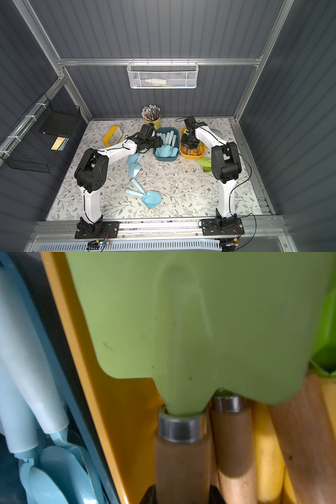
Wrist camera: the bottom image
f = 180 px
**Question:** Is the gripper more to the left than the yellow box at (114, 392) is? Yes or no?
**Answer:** no

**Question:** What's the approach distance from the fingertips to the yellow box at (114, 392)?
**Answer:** 0.8 inches along the approach axis.

